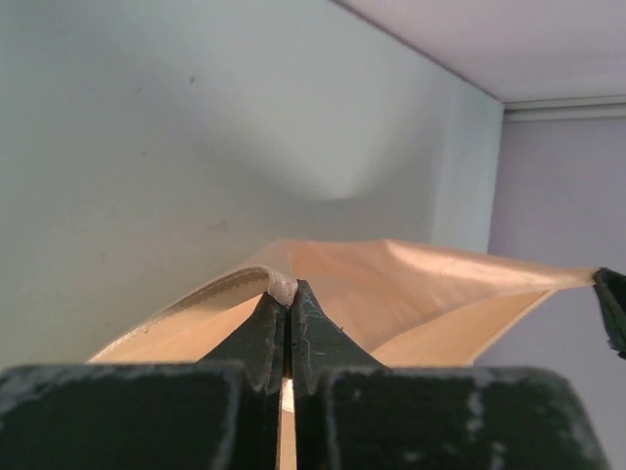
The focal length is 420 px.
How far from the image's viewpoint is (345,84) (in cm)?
35.8

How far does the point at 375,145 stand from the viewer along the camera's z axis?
16.04 inches

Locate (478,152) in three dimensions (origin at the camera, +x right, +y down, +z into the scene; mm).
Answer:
(244, -122, 630)

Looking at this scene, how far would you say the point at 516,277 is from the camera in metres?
0.349

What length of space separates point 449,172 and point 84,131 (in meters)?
0.462

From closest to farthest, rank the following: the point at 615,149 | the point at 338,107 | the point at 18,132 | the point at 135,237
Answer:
the point at 18,132 → the point at 135,237 → the point at 338,107 → the point at 615,149

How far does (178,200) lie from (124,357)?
94mm

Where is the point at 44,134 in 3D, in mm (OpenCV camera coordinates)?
(-124, -46, 188)

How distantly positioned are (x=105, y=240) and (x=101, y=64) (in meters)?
0.088

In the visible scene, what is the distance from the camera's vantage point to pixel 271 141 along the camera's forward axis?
0.299 metres

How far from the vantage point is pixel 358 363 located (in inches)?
3.14

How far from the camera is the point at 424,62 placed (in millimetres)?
462

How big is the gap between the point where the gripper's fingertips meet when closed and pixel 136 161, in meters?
0.129

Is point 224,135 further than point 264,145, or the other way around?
point 264,145

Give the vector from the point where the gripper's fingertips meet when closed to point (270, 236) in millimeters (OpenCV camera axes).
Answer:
(-24, -17, 163)

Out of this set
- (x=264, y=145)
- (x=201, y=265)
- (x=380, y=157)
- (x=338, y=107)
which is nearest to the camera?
(x=201, y=265)

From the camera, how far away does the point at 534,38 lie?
1.360 feet

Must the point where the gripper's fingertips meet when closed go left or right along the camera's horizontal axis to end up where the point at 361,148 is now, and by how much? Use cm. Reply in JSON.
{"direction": "right", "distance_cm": 5.2}

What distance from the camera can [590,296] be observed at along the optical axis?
689 mm

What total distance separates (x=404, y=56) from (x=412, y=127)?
0.074m

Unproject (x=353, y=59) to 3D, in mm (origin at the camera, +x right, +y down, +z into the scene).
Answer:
(34, -150, 361)

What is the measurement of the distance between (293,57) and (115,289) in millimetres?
201

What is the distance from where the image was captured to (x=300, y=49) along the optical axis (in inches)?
12.21

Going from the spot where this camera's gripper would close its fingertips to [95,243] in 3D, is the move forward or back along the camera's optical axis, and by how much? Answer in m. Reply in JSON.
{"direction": "forward", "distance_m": 0.063}

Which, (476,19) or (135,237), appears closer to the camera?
(135,237)

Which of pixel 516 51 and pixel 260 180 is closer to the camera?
pixel 260 180

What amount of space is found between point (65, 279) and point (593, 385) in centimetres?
79.1
